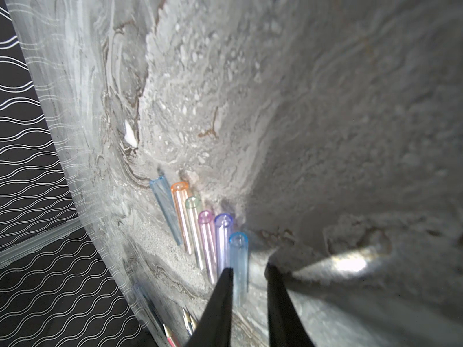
- Please state the horizontal and vertical adjustment that aligns the gripper's axis with the caps seen at (207, 240).
(A) 1 inch left and 0 inches up
(B) 1 inch right and 0 inches up
- A
